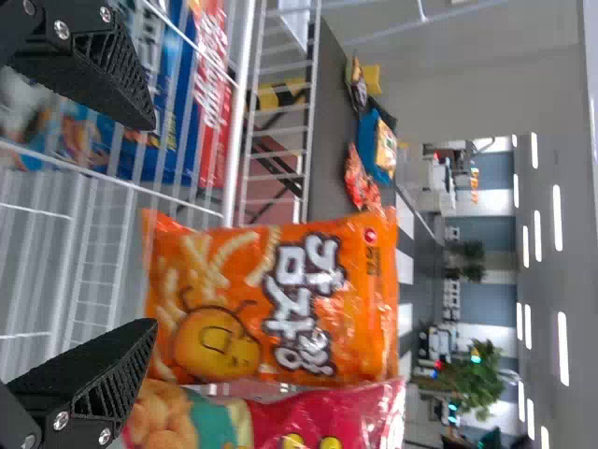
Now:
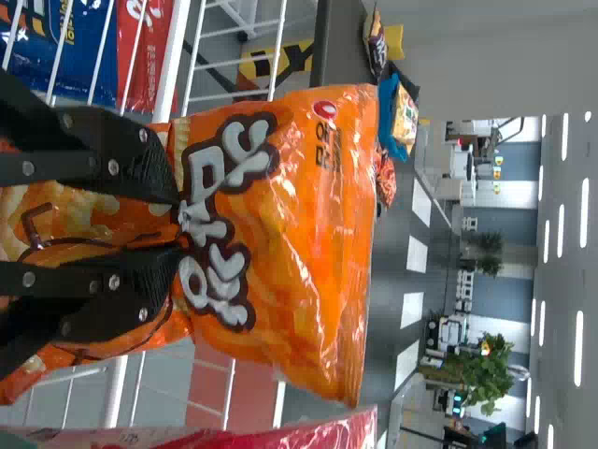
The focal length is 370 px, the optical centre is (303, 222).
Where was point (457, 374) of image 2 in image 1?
[450, 382]
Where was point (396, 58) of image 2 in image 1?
[374, 92]
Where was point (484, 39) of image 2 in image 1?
[450, 75]
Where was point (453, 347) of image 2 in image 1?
[444, 356]
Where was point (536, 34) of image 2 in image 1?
[494, 70]
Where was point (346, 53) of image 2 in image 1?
[332, 97]
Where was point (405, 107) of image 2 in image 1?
[386, 138]
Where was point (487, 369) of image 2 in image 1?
[478, 376]
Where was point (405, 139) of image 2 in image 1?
[387, 166]
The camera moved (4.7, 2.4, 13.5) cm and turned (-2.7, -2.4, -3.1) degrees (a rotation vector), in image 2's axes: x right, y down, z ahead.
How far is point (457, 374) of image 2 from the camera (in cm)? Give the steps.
Same point in image 1: (450, 382)
Lens distortion: small
Corrected for the turn = (450, 382) rotated by (2.7, 2.4, 3.1) degrees = (457, 372)
Disparity in y = 372 - 374 = -2 px, too small to triangulate
Depth ≈ 680.8 cm
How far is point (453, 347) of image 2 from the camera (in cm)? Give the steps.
Same point in image 1: (444, 356)
Lens distortion: small
Corrected for the turn = (444, 356) rotated by (2.7, 2.4, 3.1) degrees = (453, 346)
Disparity in y = 346 - 347 = -1 px, too small to triangulate
Depth ≈ 718.2 cm
